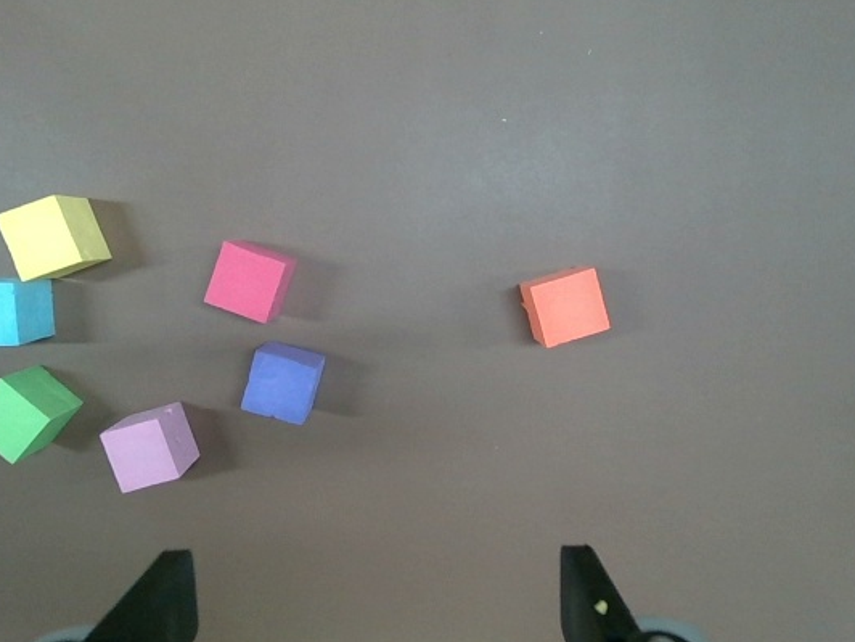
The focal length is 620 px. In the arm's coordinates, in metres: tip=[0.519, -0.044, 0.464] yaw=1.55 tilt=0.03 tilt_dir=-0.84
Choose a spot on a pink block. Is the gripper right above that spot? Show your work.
Pink block: at (249, 279)
Where the gripper would land: (414, 324)
Error right in the picture ≈ -0.148 m
Error up in the picture ≈ 0.052 m
Picture right, in the arm's axes = (cos(yaw), sin(yaw)) = (cos(1.55), sin(1.55)) = (0.021, 1.000)
Picture up, in the arm's axes = (-sin(yaw), cos(yaw)) = (-1.000, 0.021)
Move = error right × picture right + error up × picture up = -0.148 × (0.021, 1.000) + 0.052 × (-1.000, 0.021) = (-0.055, -0.147) m
Goal = tip + move = (0.519, -0.044) + (-0.055, -0.147) = (0.464, -0.191) m
Distance to move = √((-0.055)² + (-0.147)²) = 0.157 m
Lined up (within 0.02 m)? 0.157 ≥ 0.02, so no
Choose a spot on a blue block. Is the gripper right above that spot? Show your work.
Blue block: at (285, 374)
Where the gripper would land: (414, 324)
Error right in the picture ≈ -0.120 m
Error up in the picture ≈ -0.038 m
Picture right, in the arm's axes = (cos(yaw), sin(yaw)) = (cos(1.55), sin(1.55)) = (0.021, 1.000)
Picture up, in the arm's axes = (-sin(yaw), cos(yaw)) = (-1.000, 0.021)
Move = error right × picture right + error up × picture up = -0.120 × (0.021, 1.000) + (-0.038) × (-1.000, 0.021) = (0.035, -0.121) m
Goal = tip + move = (0.519, -0.044) + (0.035, -0.121) = (0.554, -0.165) m
Distance to move = √(0.035² + (-0.121)²) = 0.126 m
Lined up (within 0.02 m)? 0.126 ≥ 0.02, so no
